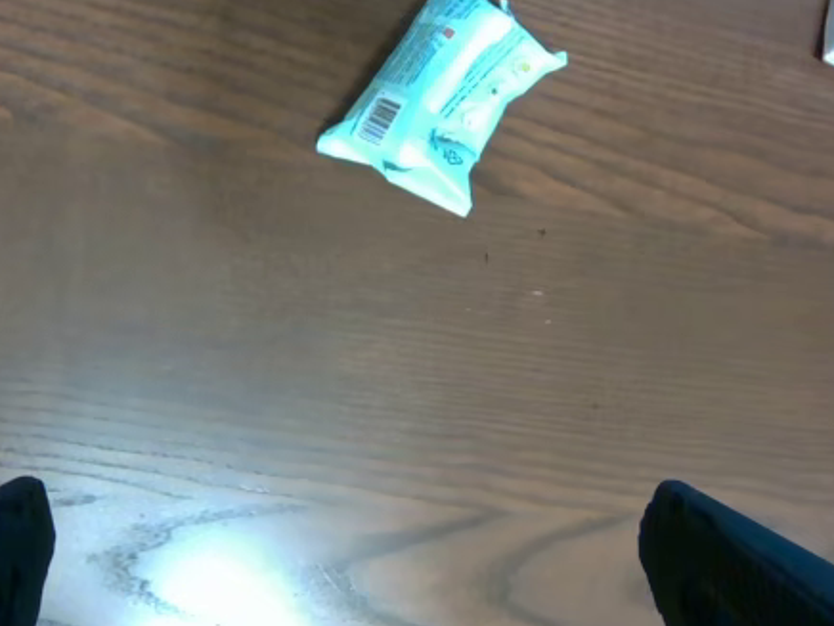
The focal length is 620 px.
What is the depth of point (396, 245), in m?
0.344
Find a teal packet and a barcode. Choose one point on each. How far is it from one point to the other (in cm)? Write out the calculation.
Teal packet: at (467, 62), depth ≈ 31.8 cm
Barcode: at (373, 127), depth ≈ 30.9 cm
Difference across the image ≈ 6.0 cm
Depth difference = 31.8 − 30.9 = 0.9 cm
Distance = √(difference across the image² + depth difference²) = √(6.0² + 0.9²) = 6.1 cm
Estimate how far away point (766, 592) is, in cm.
6.8
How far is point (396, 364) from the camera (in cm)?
34.4
